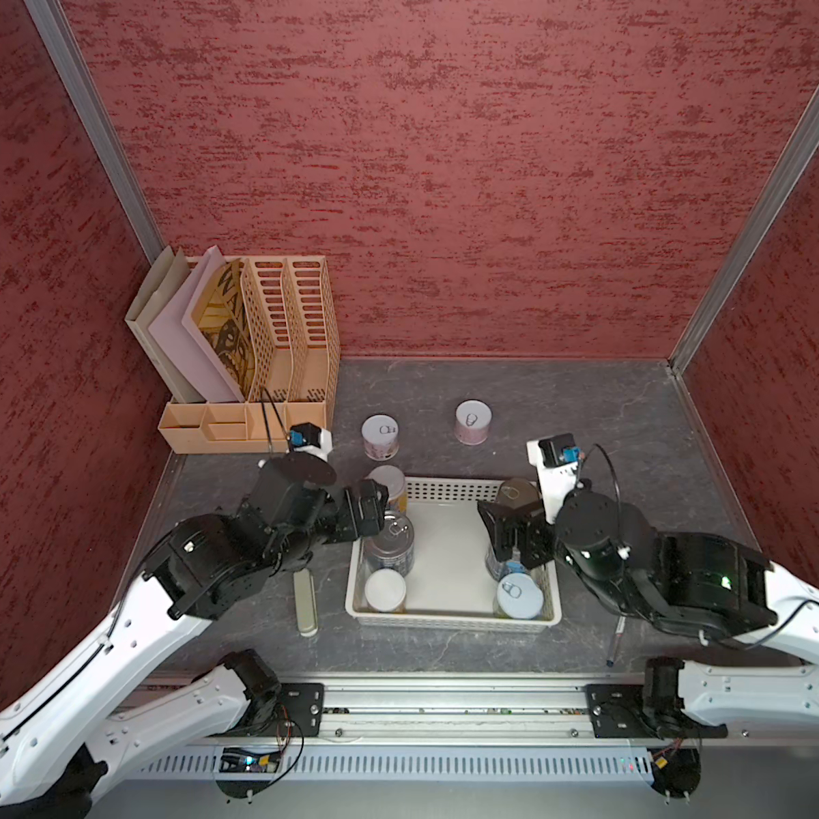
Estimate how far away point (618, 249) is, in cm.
103.2
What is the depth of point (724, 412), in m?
1.105
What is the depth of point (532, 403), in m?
1.152
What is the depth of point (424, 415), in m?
1.127
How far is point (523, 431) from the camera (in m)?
1.106
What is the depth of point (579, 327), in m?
1.200
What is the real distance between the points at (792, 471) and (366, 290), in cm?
91.0
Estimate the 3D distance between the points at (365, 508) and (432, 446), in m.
0.489
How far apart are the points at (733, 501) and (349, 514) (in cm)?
88.4
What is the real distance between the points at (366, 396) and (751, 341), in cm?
82.6
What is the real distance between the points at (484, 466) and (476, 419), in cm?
10.1
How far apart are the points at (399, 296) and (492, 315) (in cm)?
22.6
